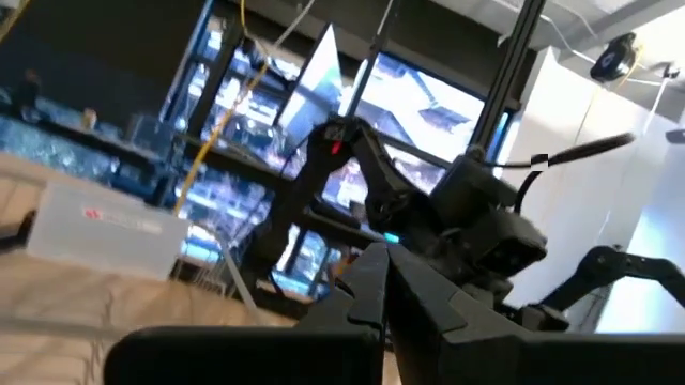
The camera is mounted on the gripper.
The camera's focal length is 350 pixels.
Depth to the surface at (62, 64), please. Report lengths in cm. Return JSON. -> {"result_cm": 261.1}
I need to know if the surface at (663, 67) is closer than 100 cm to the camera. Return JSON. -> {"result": false}
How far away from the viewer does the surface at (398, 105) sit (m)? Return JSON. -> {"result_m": 2.791}
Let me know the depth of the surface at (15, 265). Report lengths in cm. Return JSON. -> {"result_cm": 51.5}
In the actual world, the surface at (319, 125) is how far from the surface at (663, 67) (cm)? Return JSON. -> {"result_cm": 307.3}
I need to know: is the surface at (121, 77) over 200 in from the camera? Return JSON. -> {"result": false}
